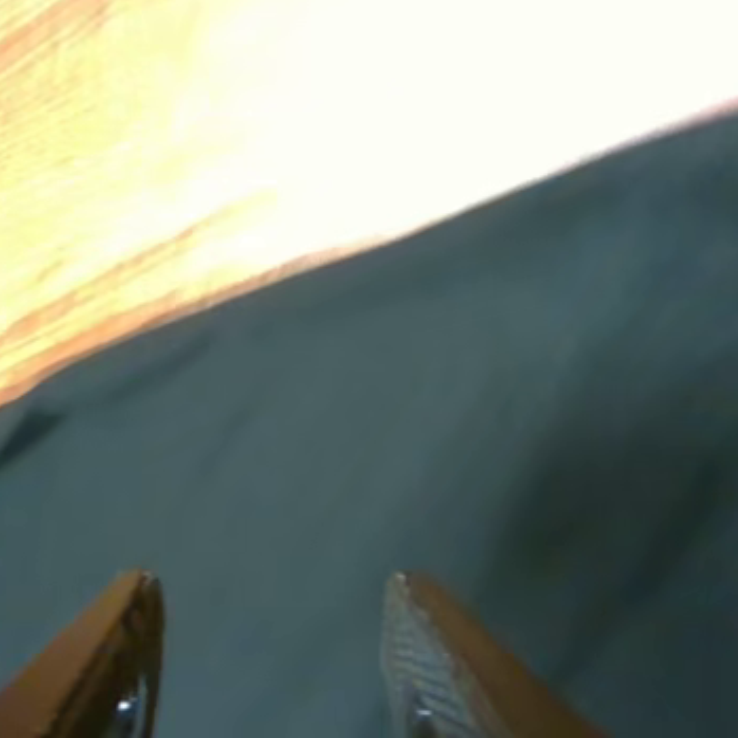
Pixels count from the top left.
The off-center distance of the black fabric seen at [588, 407] from the gripper centerline is 0.088 m right.
Along the tool axis, the black fabric seen at [588, 407] sits beyond the tool tip by 0.097 m.
